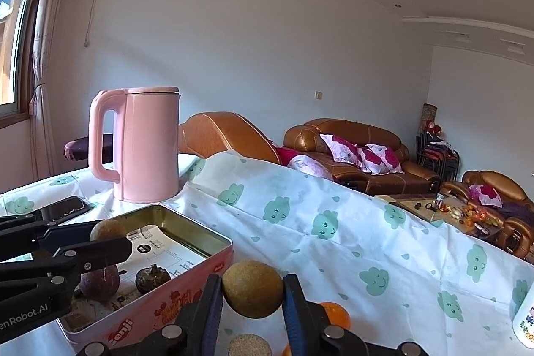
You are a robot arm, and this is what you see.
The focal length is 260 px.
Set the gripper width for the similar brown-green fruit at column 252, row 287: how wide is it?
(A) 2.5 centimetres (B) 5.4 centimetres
A
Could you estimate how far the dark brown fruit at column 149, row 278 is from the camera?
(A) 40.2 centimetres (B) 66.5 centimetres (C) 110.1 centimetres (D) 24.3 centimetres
D
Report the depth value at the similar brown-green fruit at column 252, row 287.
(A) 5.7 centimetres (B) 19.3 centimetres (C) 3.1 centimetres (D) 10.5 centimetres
D
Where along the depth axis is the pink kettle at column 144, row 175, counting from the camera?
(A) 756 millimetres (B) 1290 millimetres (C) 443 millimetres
C
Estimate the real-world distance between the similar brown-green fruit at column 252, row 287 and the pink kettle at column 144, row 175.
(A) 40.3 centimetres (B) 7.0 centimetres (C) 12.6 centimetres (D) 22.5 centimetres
A
